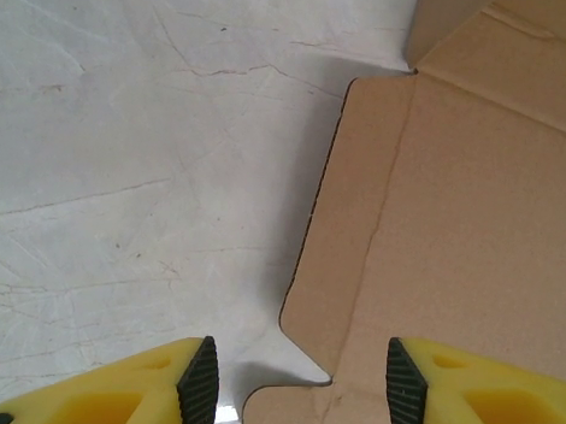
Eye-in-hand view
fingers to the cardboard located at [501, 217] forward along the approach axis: 0.151 m
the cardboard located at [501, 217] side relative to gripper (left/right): Right
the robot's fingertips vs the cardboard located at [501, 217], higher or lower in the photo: Lower
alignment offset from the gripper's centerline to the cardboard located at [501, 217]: Right 0.109 m, then down 0.055 m
